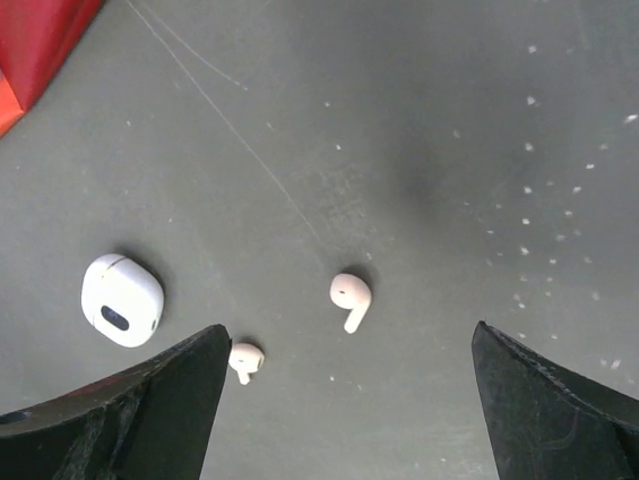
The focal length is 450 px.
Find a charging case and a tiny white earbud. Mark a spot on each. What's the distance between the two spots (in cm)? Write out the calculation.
Charging case: pixel (121, 297), depth ≈ 23.6 cm
Tiny white earbud: pixel (247, 357), depth ≈ 23.8 cm
Offset across the image ≈ 7.4 cm
Depth offset = 23.8 - 23.6 = 0.2 cm
Straight-line distance = √(offset across the image² + depth offset²) = √(7.4² + 0.2²) = 7.4 cm
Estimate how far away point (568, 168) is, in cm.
15.1
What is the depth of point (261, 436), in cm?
28.3
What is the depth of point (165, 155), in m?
0.209
